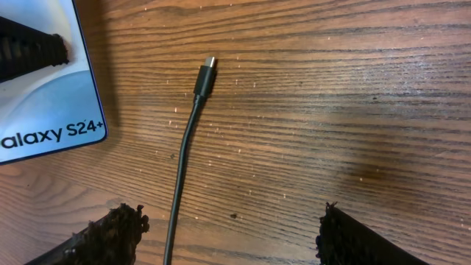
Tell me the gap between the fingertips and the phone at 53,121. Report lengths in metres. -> 0.155
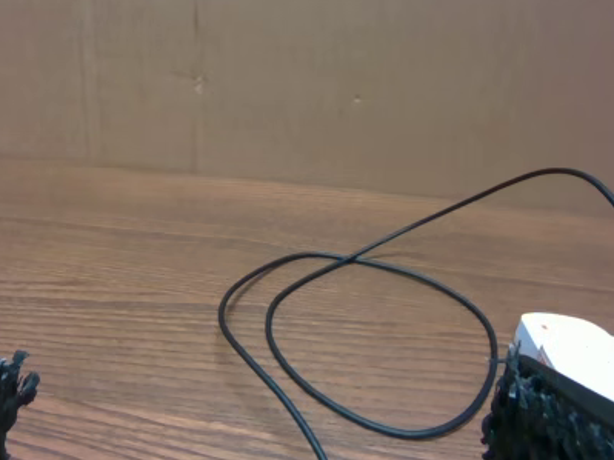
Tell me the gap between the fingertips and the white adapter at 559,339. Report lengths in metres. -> 0.292
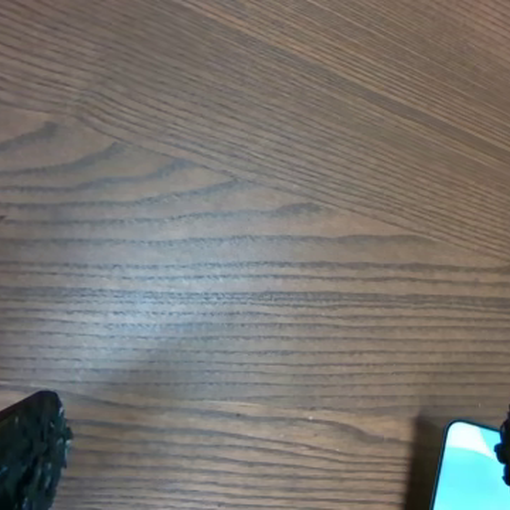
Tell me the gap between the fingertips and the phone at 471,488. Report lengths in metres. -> 0.255
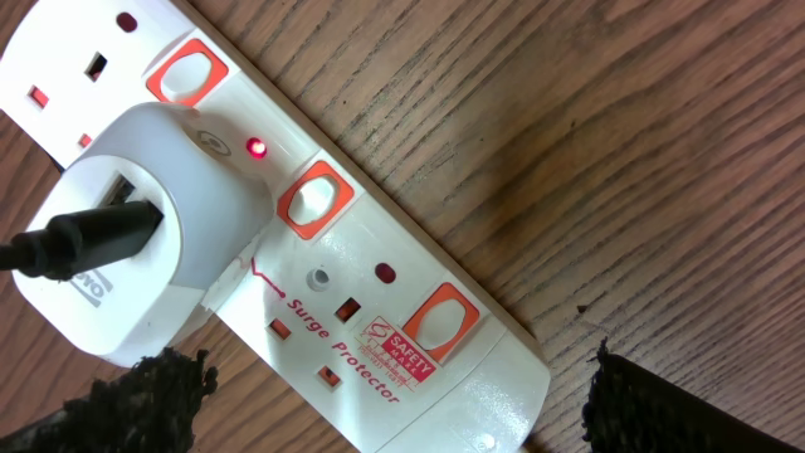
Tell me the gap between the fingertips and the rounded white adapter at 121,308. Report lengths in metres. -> 0.070
